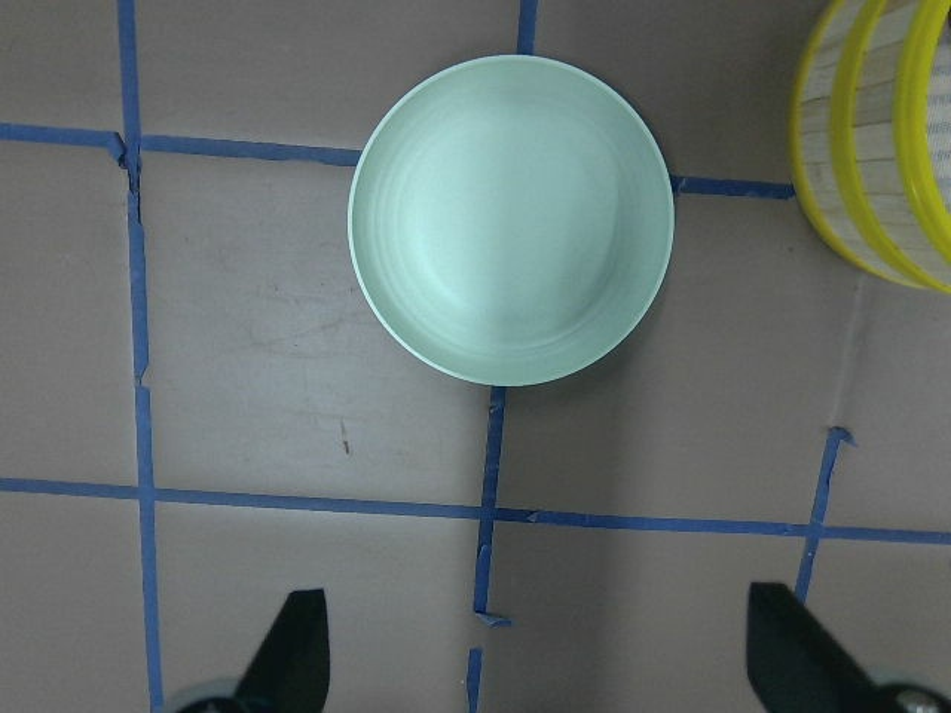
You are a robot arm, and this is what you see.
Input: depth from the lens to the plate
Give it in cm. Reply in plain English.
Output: The plate sits 44.3 cm from the camera.
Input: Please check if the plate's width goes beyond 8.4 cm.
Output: yes
